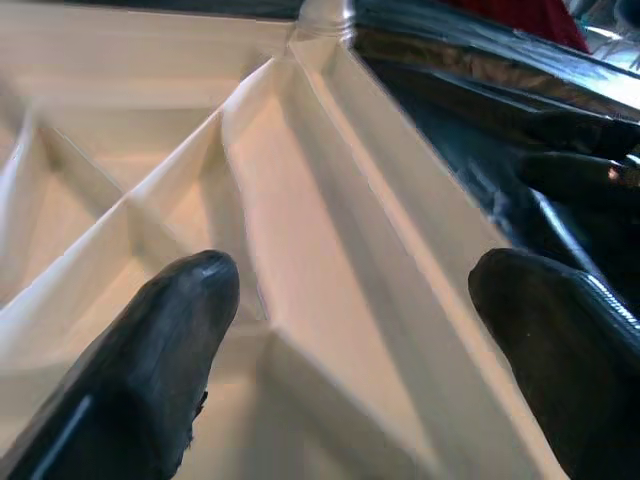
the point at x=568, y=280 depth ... 73mm
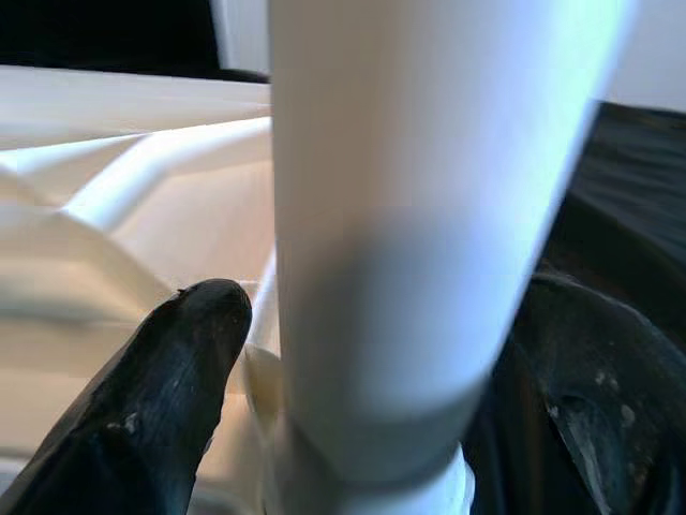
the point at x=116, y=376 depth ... 62mm
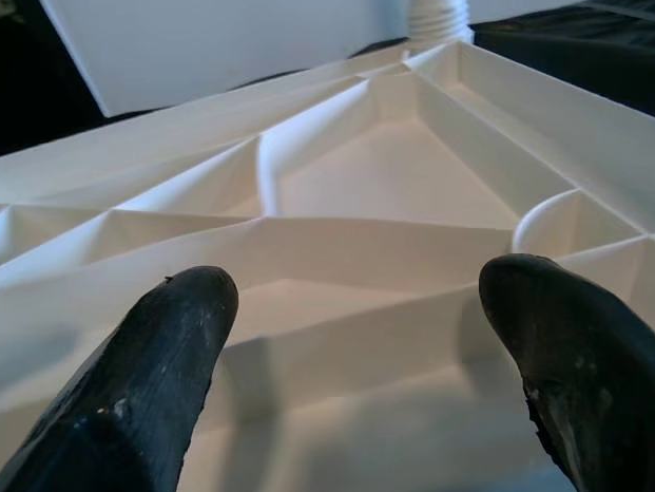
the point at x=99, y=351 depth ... 69mm
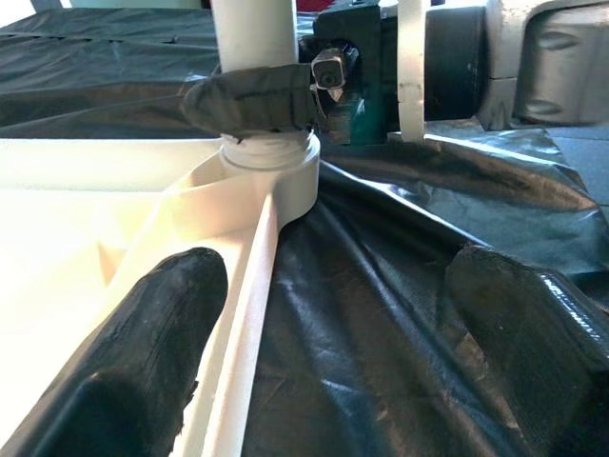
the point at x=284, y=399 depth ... 139mm
